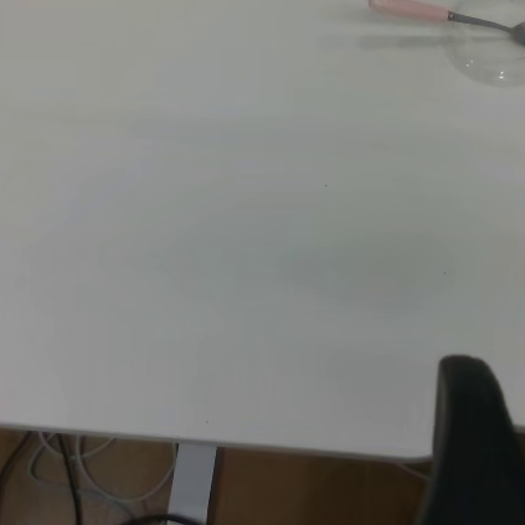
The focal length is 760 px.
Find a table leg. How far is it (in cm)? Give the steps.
Pixel: (197, 482)
Edge pixels: (174, 479), (210, 484)
Apparent size = √((210 - 174)² + (484 - 479)²) = 36 px
True size ≈ 5.5 cm
Distance from the camera = focal length · true size / apparent size = 760 · 5.5 / 36 = 116.1 cm
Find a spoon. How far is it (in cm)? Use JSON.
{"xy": [408, 8], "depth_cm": 58.1}
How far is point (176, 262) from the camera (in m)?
0.491
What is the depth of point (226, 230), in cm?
50.1
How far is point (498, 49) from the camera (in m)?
0.564
